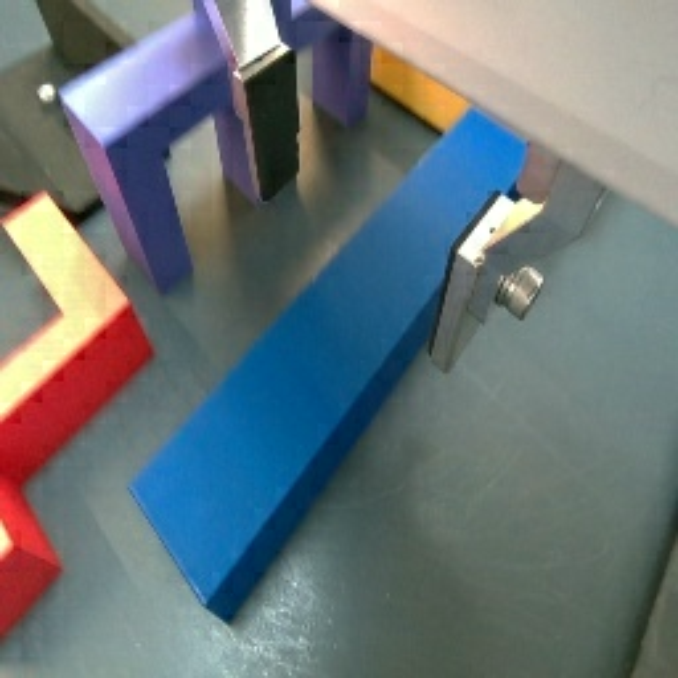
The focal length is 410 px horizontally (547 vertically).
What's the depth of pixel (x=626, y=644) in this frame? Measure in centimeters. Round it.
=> 14 cm
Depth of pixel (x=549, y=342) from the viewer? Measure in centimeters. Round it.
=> 19 cm
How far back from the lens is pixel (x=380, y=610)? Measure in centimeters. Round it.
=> 15 cm
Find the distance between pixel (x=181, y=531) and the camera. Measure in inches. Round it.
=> 5 in
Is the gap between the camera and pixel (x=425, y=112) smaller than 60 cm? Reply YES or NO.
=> YES
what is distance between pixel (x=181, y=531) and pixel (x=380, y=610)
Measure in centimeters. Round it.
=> 7 cm
